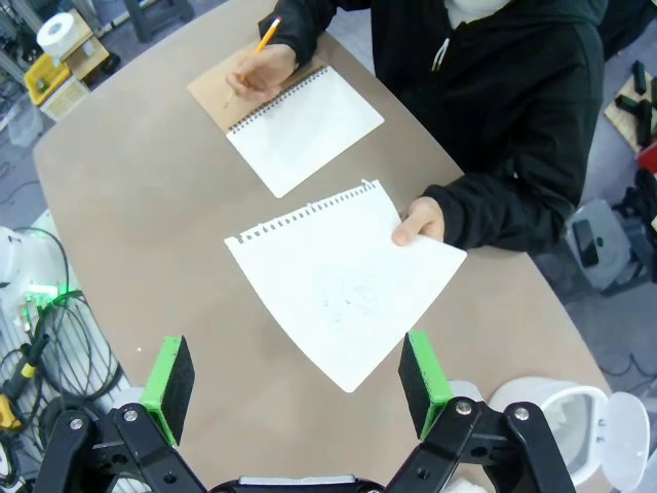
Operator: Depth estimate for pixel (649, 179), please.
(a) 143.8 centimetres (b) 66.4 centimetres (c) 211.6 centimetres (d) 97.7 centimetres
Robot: (d)
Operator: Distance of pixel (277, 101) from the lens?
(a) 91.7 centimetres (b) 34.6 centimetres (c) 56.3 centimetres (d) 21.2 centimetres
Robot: (c)
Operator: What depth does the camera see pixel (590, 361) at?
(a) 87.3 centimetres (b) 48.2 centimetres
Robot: (b)
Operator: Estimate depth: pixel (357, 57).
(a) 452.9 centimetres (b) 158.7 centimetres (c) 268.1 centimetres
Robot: (b)
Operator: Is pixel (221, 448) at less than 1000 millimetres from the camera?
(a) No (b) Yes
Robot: (b)
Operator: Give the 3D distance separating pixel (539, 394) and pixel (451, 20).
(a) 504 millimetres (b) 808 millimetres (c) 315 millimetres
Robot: (a)
